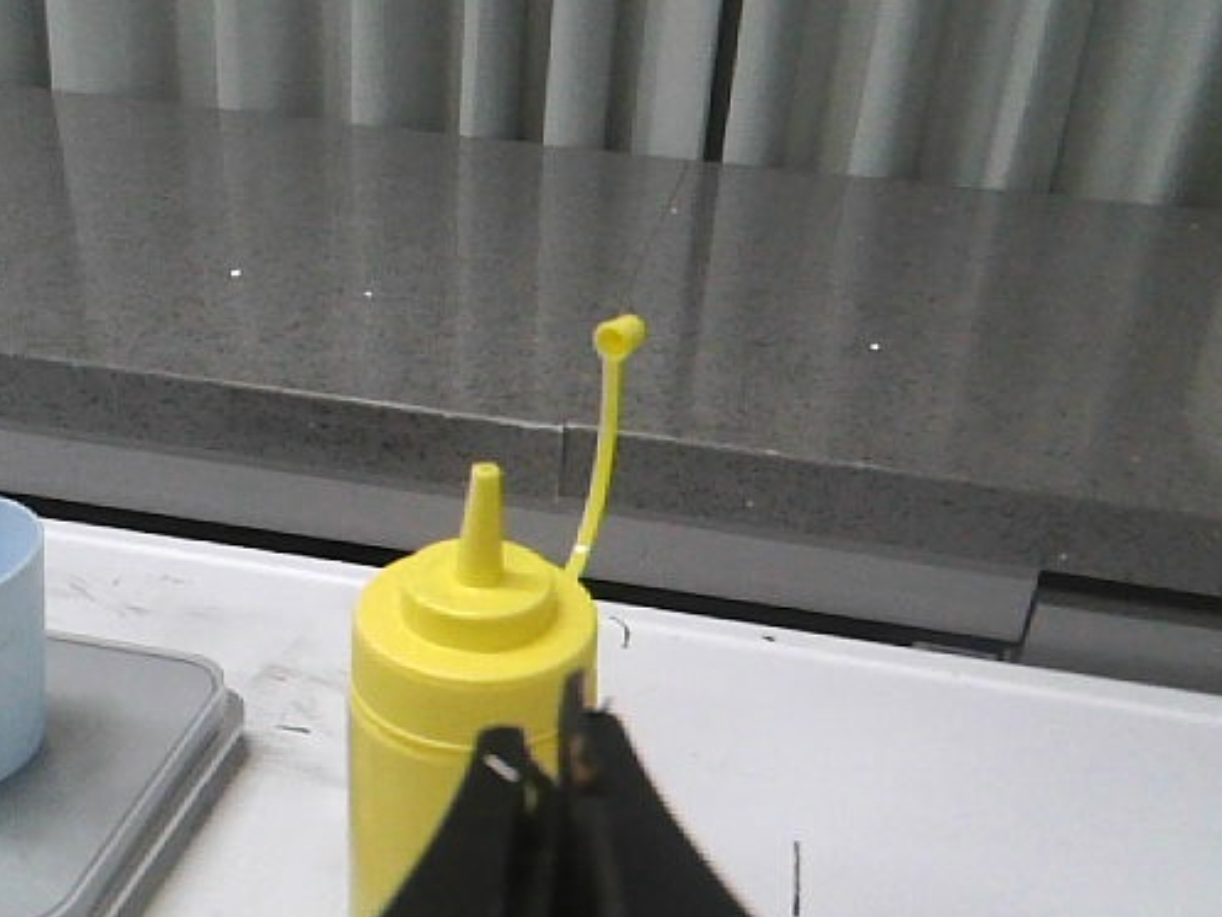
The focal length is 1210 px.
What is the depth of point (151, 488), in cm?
63.2
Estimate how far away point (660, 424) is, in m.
0.573
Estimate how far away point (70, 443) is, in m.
0.630
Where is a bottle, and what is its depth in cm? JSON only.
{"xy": [475, 633], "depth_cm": 28.4}
